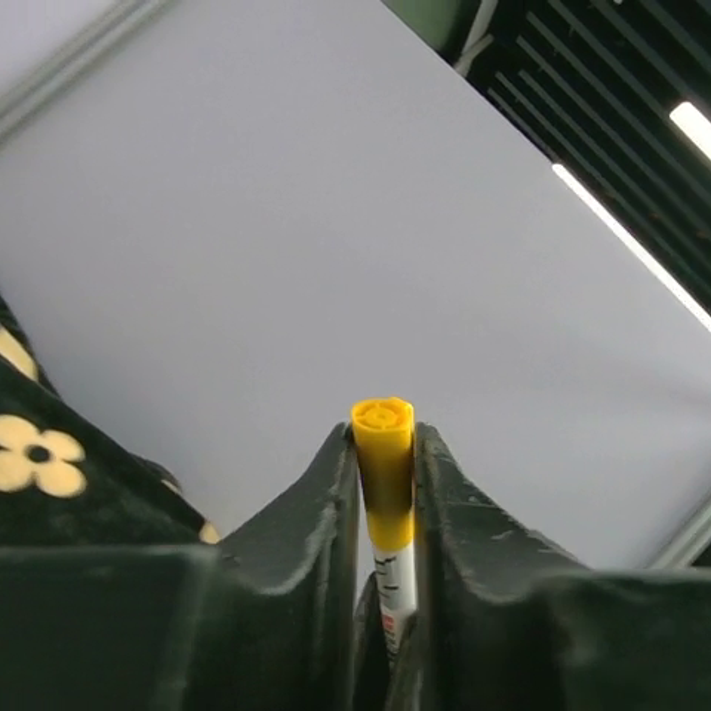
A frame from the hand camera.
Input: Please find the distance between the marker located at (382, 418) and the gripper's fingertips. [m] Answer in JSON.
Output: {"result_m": 0.020}
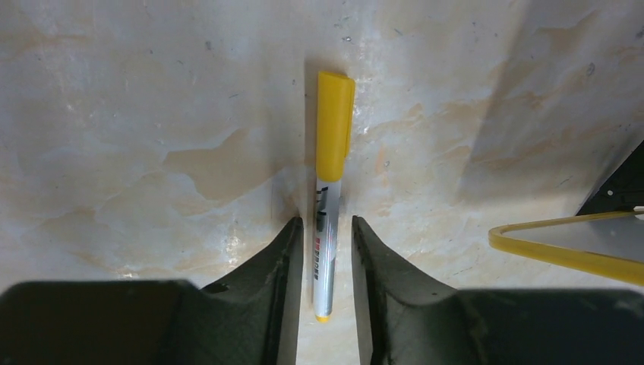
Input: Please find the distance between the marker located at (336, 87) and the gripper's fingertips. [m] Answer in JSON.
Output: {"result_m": 0.064}
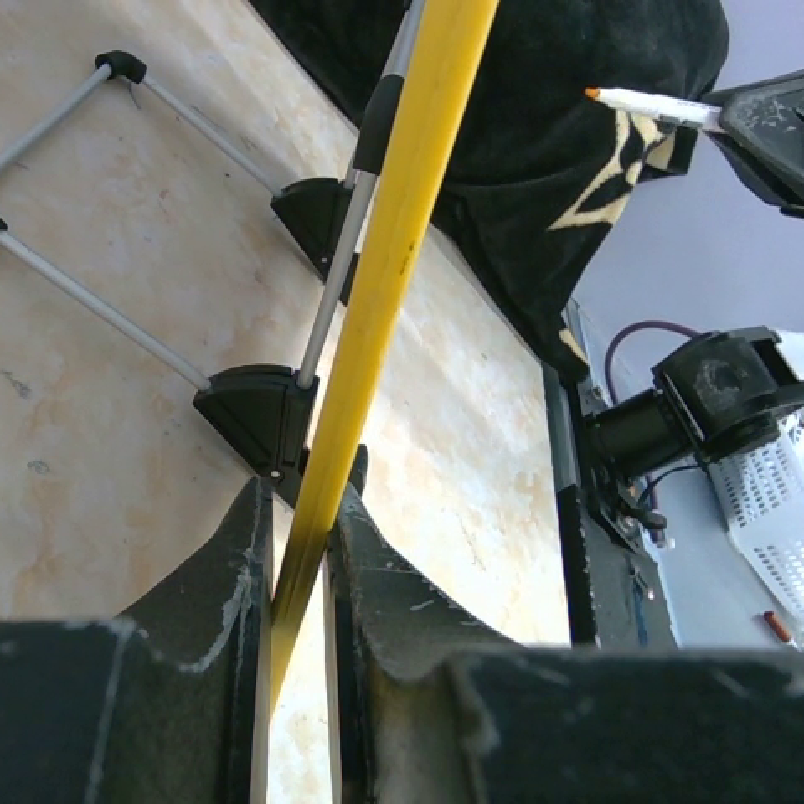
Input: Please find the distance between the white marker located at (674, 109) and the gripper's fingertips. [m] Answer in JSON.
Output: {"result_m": 0.279}
